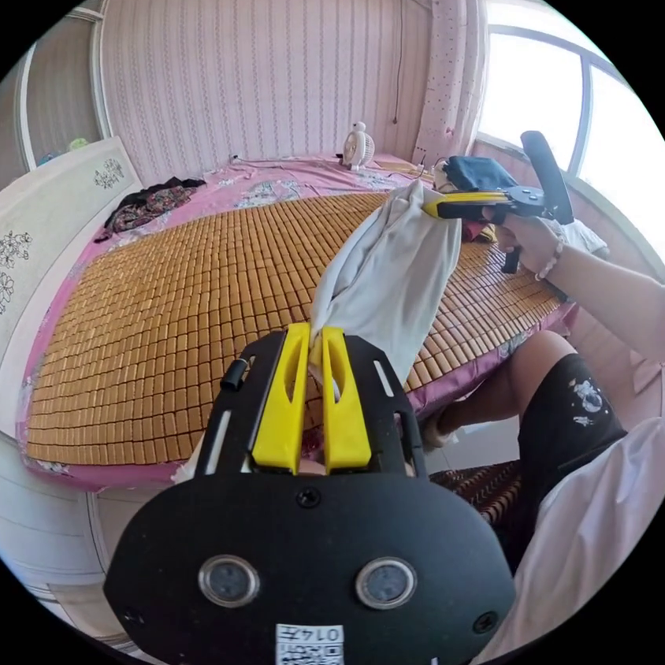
**Which is the more faraway one, pixel [147, 247] or pixel [216, 432]?**
pixel [147, 247]

**Between pixel [461, 325] and the woven bamboo mat at [197, 284], what's the distance in millimetres? Roughly is fine. Don't use digits. If something is missing from the image, reply "skip".**
six hundred ninety-three millimetres

**Locate a dark patterned garment with one point. If something is missing from the image, reply "skip".**
[144, 201]

